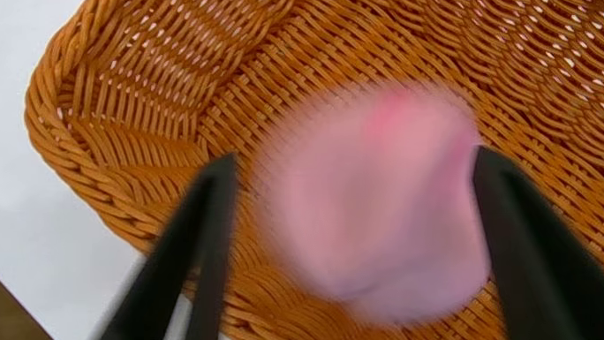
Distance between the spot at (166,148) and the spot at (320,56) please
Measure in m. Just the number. 0.095
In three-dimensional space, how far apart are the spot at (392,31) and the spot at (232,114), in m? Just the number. 0.095
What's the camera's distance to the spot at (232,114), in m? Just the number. 0.300
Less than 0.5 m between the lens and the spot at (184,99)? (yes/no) Yes.
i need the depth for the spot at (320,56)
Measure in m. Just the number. 0.303
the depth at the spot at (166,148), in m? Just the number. 0.273
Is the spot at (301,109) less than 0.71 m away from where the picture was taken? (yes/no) Yes.
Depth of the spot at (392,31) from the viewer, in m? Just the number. 0.303
